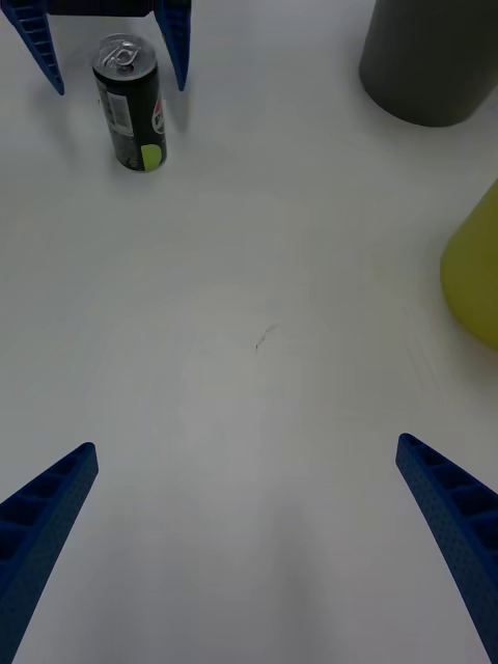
Tell me how far into the scene the point at (395, 131) sits, measured from the camera. In mm, please. Return JSON. Answer: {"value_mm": 466}
Which one is less deep in the scene, the point at (202, 149) or the point at (260, 501)? Return JSON. Answer: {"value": "point at (260, 501)"}
Along the viewing direction, how far away is the point at (107, 75), in mm? Return JSON. Answer: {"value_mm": 304}
Could you estimate how far the point at (24, 154) is from the camera, in mm? Return JSON. Answer: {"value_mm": 389}
Give me the depth of the point at (157, 639). In mm, please. Return JSON. Answer: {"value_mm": 259}
What distance is the point at (308, 648) from the camera at, in mm? Return JSON. Answer: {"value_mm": 265}
How much is the distance from the point at (260, 501) to the point at (308, 648), in mm? Return JSON. Answer: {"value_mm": 96}
How far do you reckon the point at (202, 149) is from the point at (395, 131), in mm? Return JSON. Answer: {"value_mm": 227}
